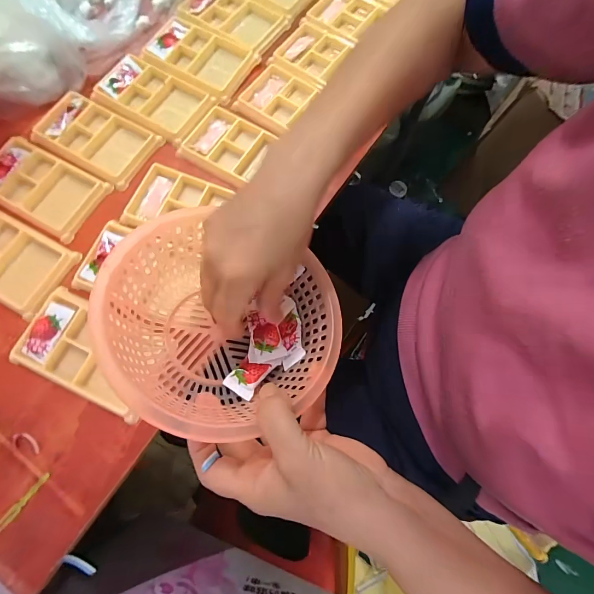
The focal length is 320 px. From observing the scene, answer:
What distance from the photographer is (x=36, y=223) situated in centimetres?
33.4

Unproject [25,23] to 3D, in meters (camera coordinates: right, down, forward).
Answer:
(-0.297, -0.299, 0.342)

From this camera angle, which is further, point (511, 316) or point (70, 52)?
point (70, 52)

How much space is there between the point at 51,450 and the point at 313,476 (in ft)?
0.826

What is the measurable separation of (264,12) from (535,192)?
41.2 cm

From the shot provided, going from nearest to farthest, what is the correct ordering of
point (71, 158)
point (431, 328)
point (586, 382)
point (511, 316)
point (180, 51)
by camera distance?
point (586, 382), point (511, 316), point (431, 328), point (71, 158), point (180, 51)

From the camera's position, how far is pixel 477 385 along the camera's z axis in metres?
0.227

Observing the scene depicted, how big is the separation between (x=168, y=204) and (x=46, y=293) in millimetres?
148

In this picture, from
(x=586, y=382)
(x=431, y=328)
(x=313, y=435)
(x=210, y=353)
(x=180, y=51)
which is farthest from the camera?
(x=180, y=51)

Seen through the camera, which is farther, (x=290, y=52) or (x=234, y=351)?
(x=290, y=52)

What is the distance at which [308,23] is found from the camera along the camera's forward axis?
1.333 feet

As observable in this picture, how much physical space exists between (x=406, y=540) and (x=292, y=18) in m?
0.562

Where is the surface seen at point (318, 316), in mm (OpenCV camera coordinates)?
(17, 17, 270)

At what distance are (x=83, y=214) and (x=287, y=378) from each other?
0.281m

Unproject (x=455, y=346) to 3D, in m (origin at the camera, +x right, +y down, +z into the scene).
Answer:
(0.128, 0.040, 0.264)

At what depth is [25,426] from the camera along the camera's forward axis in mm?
282

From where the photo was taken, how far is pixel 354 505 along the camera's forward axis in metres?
0.173

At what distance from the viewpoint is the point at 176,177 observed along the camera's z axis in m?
0.355

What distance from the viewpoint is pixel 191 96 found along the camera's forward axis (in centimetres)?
38.9

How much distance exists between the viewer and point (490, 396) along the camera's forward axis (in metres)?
0.215

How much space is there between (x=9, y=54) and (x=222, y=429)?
45.5cm

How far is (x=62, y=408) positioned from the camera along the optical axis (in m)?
0.288

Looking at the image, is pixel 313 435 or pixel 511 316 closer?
pixel 511 316
